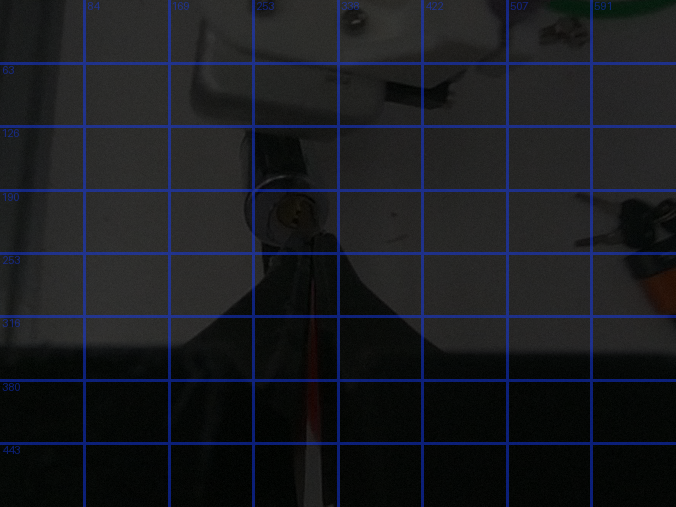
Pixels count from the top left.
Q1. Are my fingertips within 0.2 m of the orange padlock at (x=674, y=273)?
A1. No.

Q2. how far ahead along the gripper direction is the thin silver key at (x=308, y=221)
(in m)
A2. 0.018 m.

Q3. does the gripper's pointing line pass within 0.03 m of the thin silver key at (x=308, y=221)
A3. Yes.

